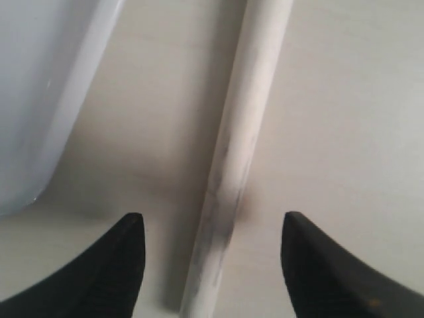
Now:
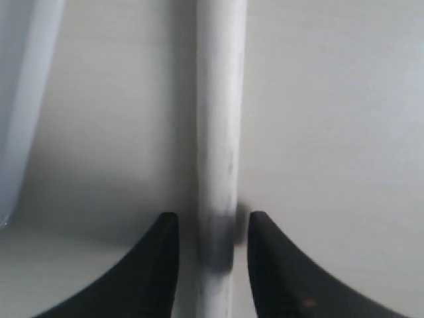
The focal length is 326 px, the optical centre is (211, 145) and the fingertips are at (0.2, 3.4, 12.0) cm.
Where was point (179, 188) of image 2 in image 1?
[192, 178]
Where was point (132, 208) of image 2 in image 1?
[148, 193]
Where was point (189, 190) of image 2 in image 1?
[199, 182]
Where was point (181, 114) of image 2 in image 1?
[206, 112]
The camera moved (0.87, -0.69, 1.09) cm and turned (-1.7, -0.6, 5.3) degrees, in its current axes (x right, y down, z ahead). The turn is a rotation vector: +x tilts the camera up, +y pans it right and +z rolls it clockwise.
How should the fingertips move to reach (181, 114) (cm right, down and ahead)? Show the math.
Same point in image 1: (206, 112)
Lens distortion: small
Corrected for the turn = (206, 112) rotated by (1.7, 0.6, -5.3) degrees = (206, 103)
Disparity in x = 206 - 181 = 25 px
Pixels from centre = 206 - 211 = -5 px
Depth = (focal length × move right - pixels from centre × move ahead) / disparity = (326 × 0.87 - (-5) × 1.09) / 25 = (283.62 - (-5.45)) / 25 = 289.07 / 25 = 11.6 cm
Right of the camera = (x - centre x) × depth / focal length = (181 - 211) × 11.6 / 326 = -1.1 cm
Down from the camera = (y - centre y) × depth / focal length = (114 - 145) × 11.6 / 326 = -1.1 cm
From the fingertips = (right, down, depth) - fingertips = (-1.1, -1.1, 11.6) - (0.2, 3.4, 12.0) = (-1.3, -4.5, -0.4) cm
Between the fingers? no
